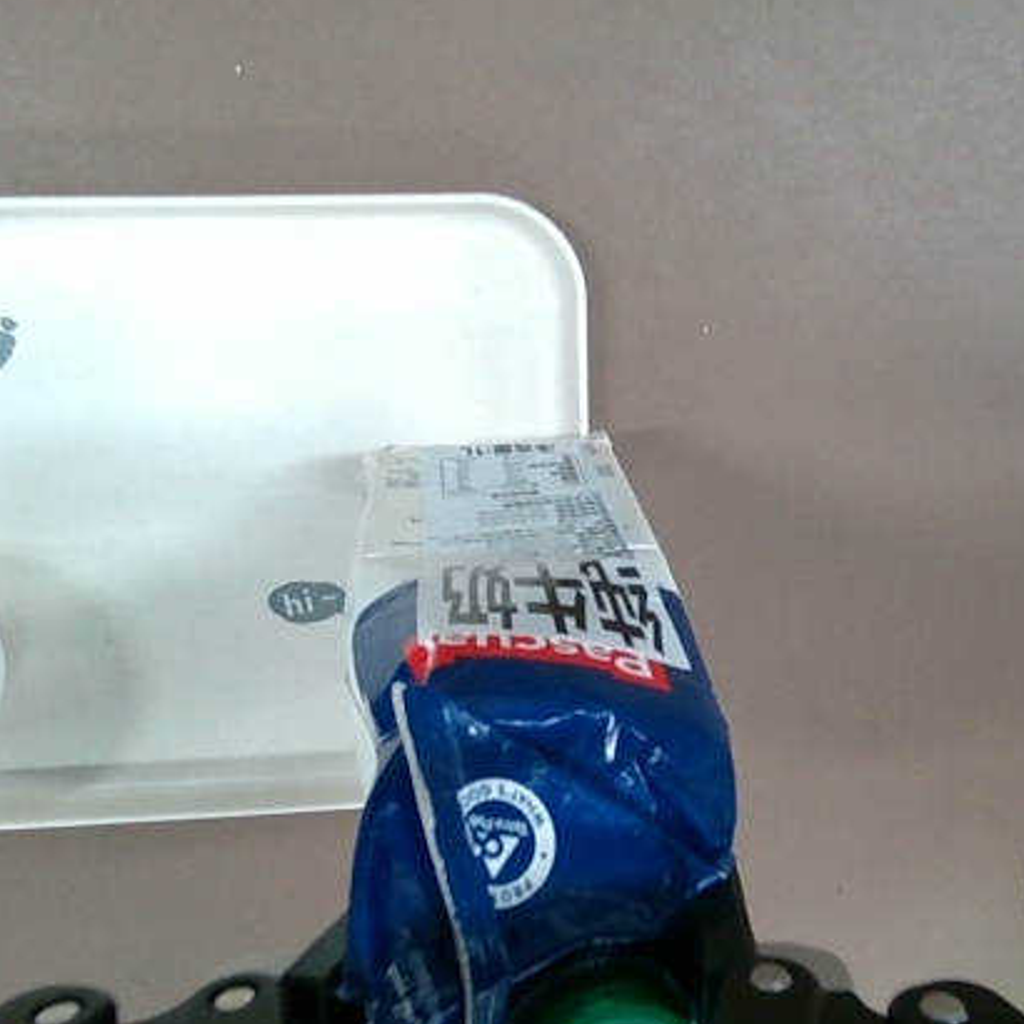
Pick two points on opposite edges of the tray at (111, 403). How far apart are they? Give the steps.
Real span ≈ 22.4 cm
Opposite edges: (199, 200), (204, 814)
Span in pixels = √((204 - 199)² + (814 - 200)²) = 614 px
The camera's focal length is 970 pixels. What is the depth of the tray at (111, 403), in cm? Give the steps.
Distance = focal length × real span / span in pixels = 970 × 22.4 / 614 = 35.4 cm
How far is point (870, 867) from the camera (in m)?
0.413
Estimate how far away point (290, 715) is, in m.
0.362
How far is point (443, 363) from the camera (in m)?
0.332
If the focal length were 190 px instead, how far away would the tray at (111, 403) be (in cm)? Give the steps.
Distance = focal length × real span / span in pixels = 190 × 22.4 / 614 = 6.9 cm
